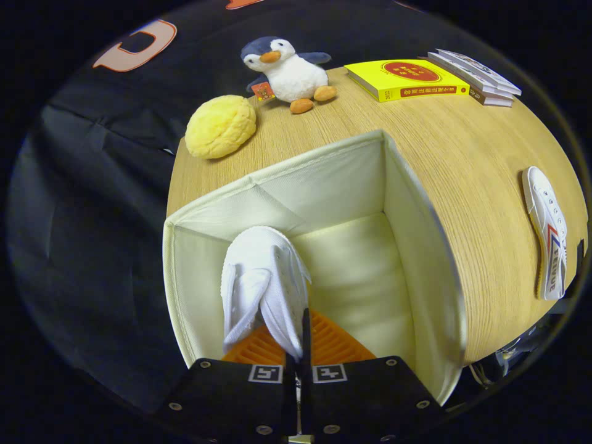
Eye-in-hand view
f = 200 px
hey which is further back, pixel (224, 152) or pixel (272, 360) Pixel (224, 152)
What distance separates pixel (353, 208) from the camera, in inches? 8.2 inches
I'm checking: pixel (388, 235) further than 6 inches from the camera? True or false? True
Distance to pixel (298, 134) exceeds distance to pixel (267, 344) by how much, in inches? 9.7 inches
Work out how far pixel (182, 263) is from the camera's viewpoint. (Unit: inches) 6.2 inches
